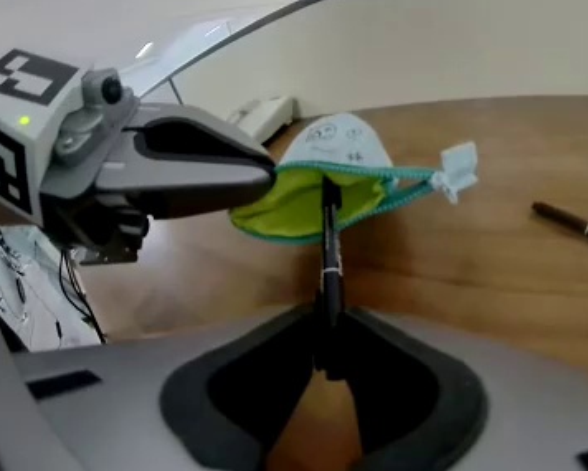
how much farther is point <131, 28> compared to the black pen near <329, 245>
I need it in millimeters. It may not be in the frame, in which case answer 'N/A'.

2913 millimetres behind.

